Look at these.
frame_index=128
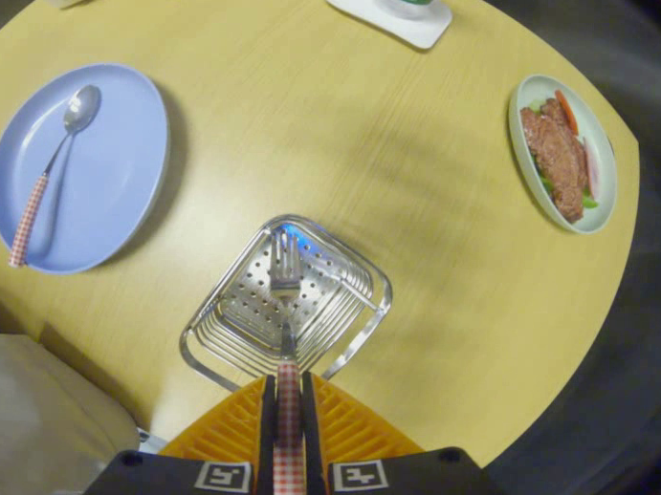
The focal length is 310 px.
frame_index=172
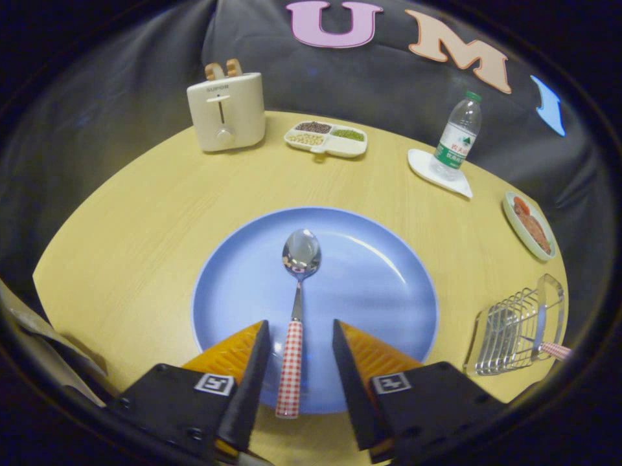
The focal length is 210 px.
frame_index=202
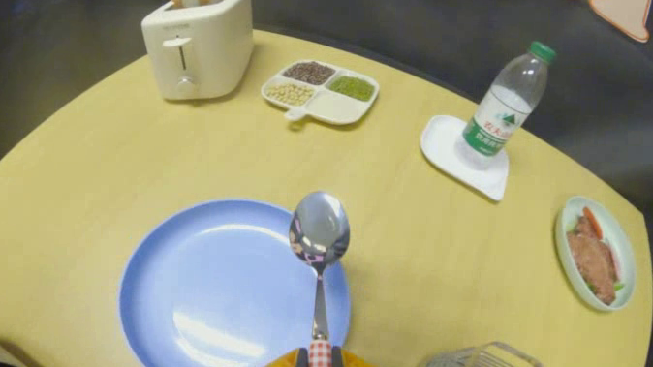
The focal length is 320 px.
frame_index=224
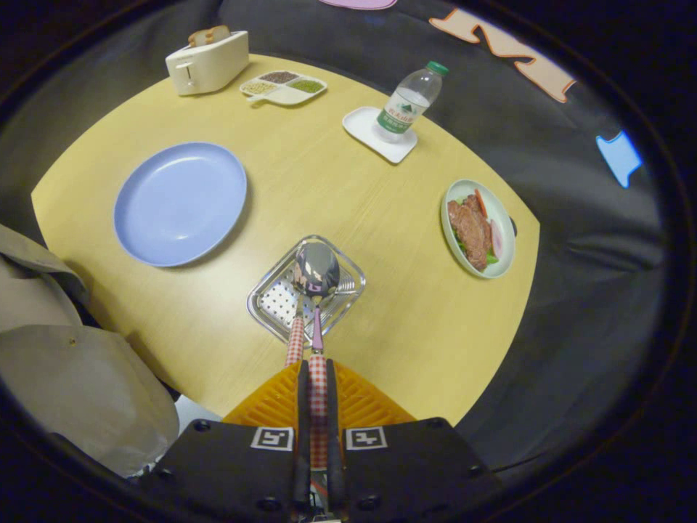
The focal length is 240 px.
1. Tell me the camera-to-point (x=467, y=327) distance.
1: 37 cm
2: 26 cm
1
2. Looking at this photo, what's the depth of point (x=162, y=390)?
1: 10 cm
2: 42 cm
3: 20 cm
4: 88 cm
3
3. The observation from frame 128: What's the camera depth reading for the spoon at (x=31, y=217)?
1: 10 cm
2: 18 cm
2
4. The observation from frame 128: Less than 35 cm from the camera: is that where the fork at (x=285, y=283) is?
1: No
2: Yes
2
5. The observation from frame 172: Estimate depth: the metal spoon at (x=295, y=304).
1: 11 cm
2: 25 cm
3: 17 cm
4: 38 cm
3
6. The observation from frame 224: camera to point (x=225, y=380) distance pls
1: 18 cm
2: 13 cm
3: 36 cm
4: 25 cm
4
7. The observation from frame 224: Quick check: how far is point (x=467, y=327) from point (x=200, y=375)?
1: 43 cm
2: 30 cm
1
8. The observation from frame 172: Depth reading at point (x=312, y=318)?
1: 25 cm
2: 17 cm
2
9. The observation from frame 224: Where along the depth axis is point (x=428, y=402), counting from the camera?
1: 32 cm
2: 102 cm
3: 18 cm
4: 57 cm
1
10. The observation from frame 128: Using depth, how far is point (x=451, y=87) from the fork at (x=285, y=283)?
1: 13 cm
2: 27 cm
2
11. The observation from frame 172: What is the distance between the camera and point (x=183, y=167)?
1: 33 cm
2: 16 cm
1
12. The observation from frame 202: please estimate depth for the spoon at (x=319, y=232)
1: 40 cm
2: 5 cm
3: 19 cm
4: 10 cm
3
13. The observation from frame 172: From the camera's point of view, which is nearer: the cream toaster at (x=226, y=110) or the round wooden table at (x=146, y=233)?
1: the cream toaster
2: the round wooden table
2
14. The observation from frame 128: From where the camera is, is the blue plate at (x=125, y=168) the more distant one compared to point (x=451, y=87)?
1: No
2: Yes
1
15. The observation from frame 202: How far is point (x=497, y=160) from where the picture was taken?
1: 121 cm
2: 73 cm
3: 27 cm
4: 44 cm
4
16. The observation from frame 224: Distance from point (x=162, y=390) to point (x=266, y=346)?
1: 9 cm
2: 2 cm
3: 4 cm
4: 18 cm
4
